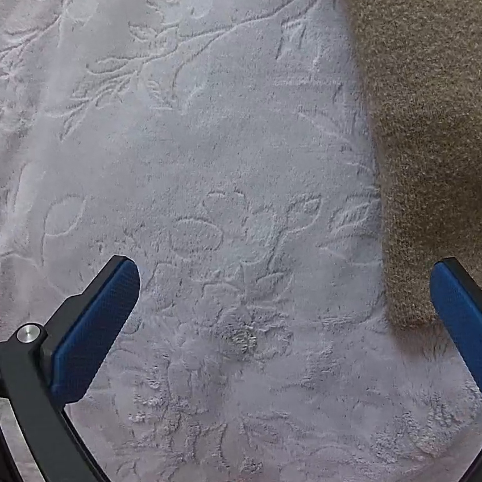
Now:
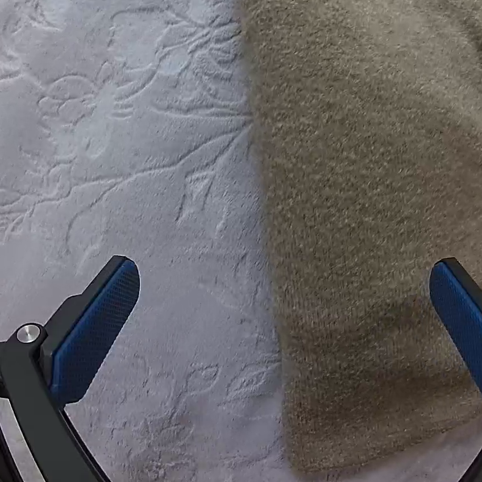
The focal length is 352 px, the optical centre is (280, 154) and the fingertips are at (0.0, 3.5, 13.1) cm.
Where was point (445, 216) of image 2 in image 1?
out of view
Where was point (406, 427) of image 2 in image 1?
out of view
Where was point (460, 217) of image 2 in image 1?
out of view
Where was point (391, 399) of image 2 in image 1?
out of view
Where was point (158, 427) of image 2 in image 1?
[254, 276]
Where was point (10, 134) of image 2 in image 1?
[118, 15]
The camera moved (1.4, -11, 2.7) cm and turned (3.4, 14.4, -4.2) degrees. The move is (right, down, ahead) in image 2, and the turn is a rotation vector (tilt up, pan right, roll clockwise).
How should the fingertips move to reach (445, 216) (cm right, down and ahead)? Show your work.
In image 1: out of view, so can't triangulate
Estimated depth ≈ 17.3 cm
Right of the camera ≈ 8.9 cm
Down from the camera ≈ 3.4 cm
From the fingertips = (right, down, depth) - fingertips = (8.9, 3.4, 17.3) - (0.0, 3.5, 13.1) = (8.9, -0.1, 4.2) cm
Between the fingers? no
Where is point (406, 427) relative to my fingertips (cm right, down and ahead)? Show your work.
In image 1: out of view, so can't triangulate
Estimated depth ≈ 15.0 cm
Right of the camera ≈ 7.4 cm
Down from the camera ≈ 16.1 cm
From the fingertips = (right, down, depth) - fingertips = (7.4, 16.1, 15.0) - (0.0, 3.5, 13.1) = (7.4, 12.6, 1.9) cm
Between the fingers? no
